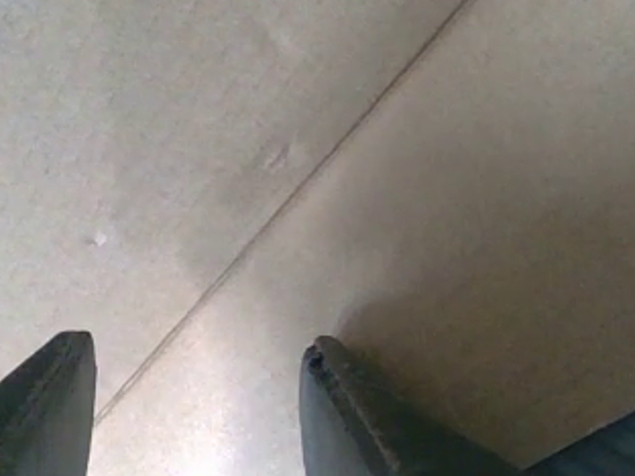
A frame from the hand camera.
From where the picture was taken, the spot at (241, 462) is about 17 cm away.
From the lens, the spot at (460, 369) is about 13 cm away.
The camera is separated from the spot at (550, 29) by 12 cm.
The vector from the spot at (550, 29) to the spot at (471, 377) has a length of 5 cm.
